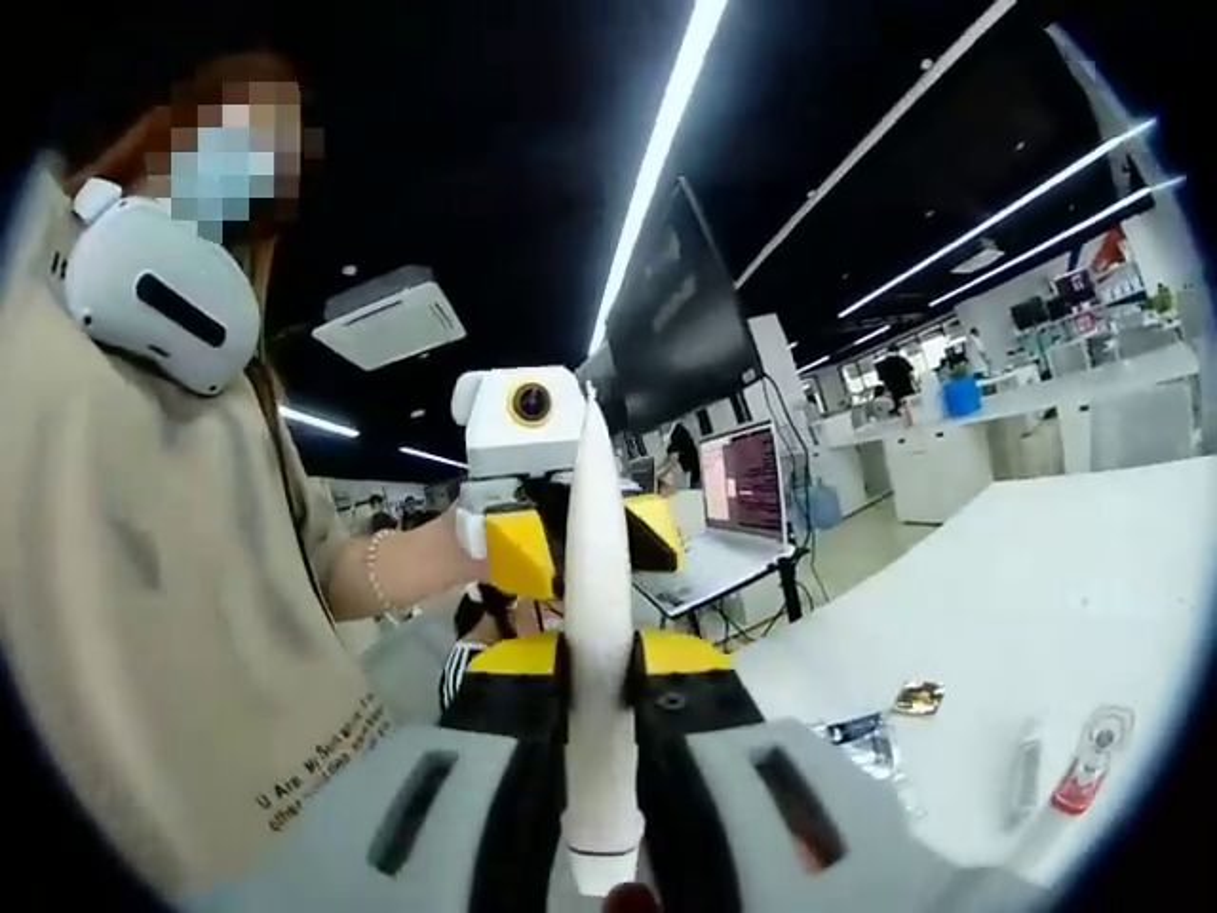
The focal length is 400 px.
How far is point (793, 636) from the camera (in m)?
0.58
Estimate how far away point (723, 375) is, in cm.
59.0
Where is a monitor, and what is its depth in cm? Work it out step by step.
Location: (742, 466)
Edge pixels: (737, 430), (747, 532)
Span in pixels = sqrt((747 - 737)^2 + (532 - 430)^2) = 102 px
Real span ≈ 21.0 cm
Depth = focal length * real span / span in pixels = 400 * 21.0 / 102 = 82.4 cm
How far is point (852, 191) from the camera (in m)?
2.30
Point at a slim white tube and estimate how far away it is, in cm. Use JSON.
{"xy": [598, 769], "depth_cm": 9.2}
